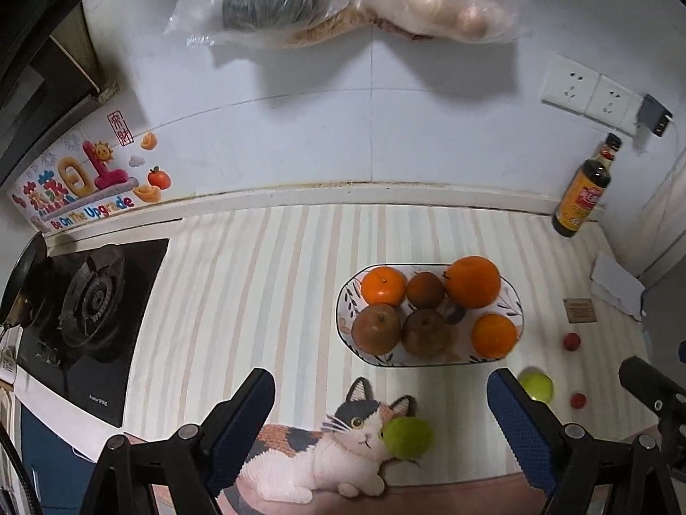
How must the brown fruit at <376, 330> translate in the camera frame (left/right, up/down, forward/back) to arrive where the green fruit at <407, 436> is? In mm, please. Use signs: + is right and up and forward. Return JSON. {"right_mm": 36, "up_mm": -120, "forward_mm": -43}
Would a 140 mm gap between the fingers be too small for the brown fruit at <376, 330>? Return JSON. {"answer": false}
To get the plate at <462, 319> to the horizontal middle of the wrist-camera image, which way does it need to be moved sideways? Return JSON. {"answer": "left"}
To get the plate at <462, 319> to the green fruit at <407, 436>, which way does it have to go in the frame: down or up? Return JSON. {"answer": "down"}
